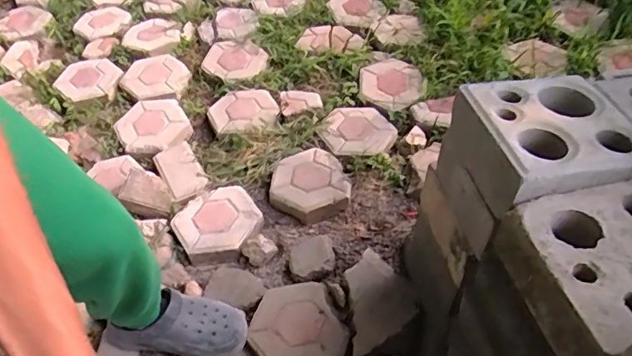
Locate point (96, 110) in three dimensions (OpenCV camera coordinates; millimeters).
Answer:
(-658, -204, 1480)

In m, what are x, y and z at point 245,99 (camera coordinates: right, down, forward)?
(-0.211, -0.236, 1.479)

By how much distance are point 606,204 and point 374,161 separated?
2.337 ft

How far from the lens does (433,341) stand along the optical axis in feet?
3.11

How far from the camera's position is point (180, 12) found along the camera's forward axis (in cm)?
177.7

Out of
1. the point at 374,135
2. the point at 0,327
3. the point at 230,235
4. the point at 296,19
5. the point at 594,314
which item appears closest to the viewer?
the point at 0,327

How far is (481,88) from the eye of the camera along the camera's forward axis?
72.7cm

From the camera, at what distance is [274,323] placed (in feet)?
3.27

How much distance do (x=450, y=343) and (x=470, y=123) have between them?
0.45m

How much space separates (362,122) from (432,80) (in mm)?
270

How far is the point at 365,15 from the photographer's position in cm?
168.6

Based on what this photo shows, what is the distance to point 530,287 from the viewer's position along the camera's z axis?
57.1 centimetres

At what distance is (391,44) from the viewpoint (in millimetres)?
1574

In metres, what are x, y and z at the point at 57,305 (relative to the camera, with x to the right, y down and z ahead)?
(-0.160, 0.079, 0.305)

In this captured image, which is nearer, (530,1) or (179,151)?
(179,151)

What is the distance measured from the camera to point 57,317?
0.991 feet

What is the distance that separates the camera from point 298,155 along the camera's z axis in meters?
1.28

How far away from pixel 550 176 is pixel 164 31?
148.3cm

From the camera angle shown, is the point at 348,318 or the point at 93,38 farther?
the point at 93,38

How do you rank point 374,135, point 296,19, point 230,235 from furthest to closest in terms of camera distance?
point 296,19 > point 374,135 > point 230,235

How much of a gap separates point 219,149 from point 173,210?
228 mm

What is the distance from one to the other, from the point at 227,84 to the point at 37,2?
0.91 m

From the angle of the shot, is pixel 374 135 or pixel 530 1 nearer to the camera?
pixel 374 135
